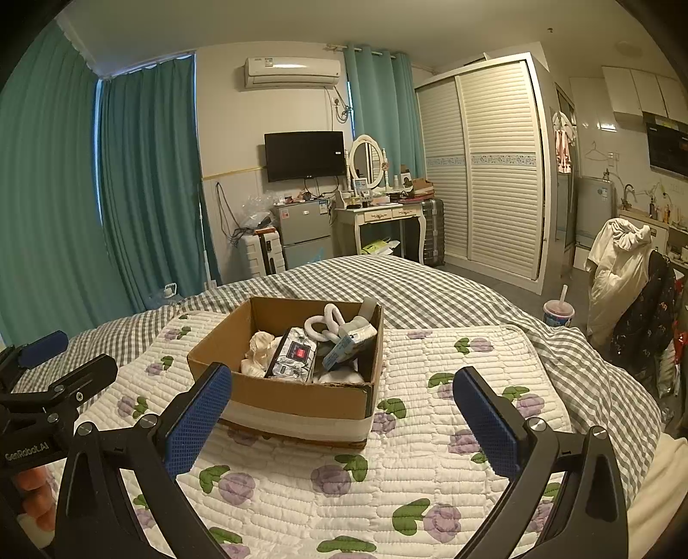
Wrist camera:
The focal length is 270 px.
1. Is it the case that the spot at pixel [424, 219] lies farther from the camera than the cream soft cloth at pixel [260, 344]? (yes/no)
Yes.
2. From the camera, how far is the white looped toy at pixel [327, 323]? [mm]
356
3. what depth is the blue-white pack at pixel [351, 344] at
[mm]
313
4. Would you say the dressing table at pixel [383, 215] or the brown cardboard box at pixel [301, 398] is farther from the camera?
dressing table
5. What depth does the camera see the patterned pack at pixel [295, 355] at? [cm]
31.5
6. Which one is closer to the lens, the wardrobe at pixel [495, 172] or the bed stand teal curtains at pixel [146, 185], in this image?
bed stand teal curtains
